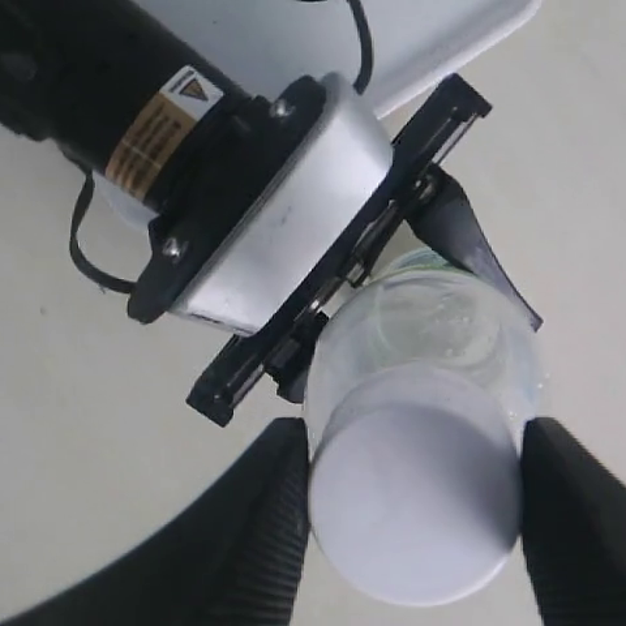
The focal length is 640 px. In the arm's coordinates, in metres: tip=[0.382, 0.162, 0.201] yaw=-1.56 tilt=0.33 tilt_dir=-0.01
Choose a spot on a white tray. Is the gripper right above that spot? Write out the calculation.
White tray: pixel (431, 31)
Spot straight below the gripper: (401, 339)
Error right in the picture ≈ 0.012 m
Error up in the picture ≈ 0.166 m
Picture right, in the arm's axes = (cos(yaw), sin(yaw)) = (cos(-1.56), sin(-1.56)) = (0.011, -1.000)
Picture up, in the arm's axes = (-sin(yaw), cos(yaw)) = (1.000, 0.011)
Move = error right * picture right + error up * picture up = 0.012 * (0.011, -1.000) + 0.166 * (1.000, 0.011) = (0.166, -0.010) m
Target = tip + move = (0.382, 0.162) + (0.166, -0.010) = (0.548, 0.152) m
Length of the move = sqrt(0.166^2 + (-0.010)^2) = 0.166 m
Lined up (within 0.02 m)? 0.166 >= 0.02, so no
